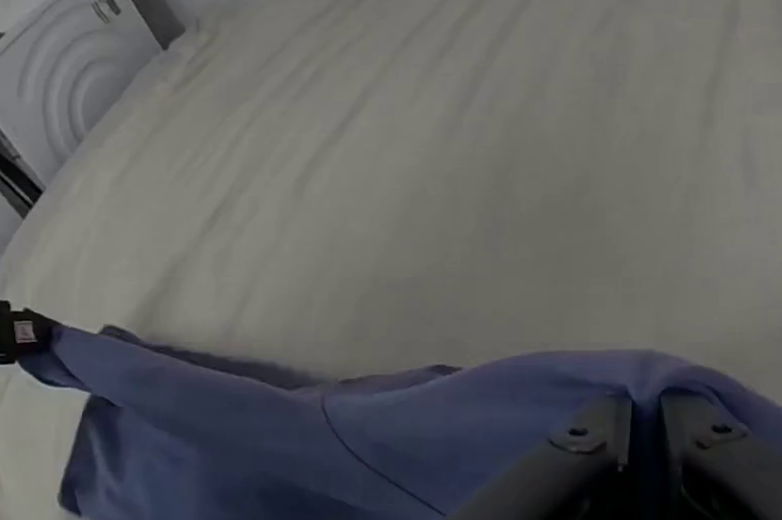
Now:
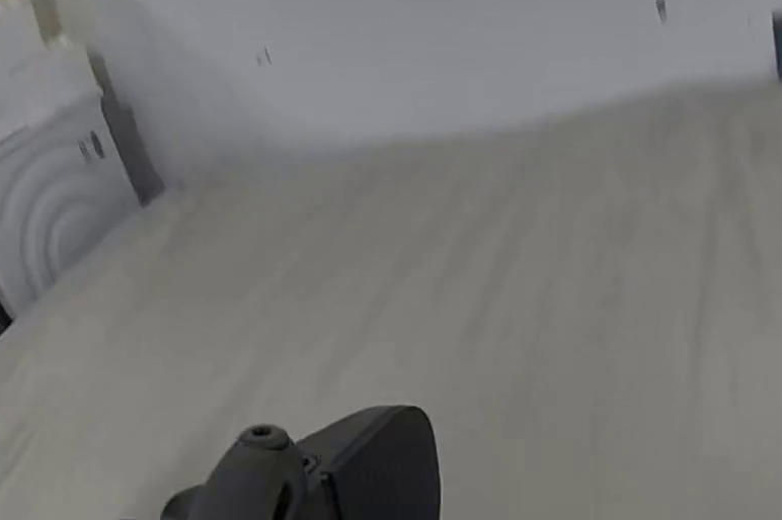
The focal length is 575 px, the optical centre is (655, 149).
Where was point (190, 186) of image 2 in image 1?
[207, 22]
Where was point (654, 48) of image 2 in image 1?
out of view
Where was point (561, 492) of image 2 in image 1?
[531, 287]
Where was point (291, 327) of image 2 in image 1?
[278, 132]
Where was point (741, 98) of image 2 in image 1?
out of view
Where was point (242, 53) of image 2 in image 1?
out of view
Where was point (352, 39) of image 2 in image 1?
out of view
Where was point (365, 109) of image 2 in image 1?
out of view
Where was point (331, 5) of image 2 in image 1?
out of view
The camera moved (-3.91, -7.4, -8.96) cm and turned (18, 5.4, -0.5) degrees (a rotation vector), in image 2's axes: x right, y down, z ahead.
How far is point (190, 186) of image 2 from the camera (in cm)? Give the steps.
Same point in image 1: (207, 22)
Lens distortion: too large to triangulate
Depth ≈ 117.5 cm
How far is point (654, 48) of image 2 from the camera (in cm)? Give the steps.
Same point in image 1: out of view, so can't triangulate
Depth ≈ 118.3 cm
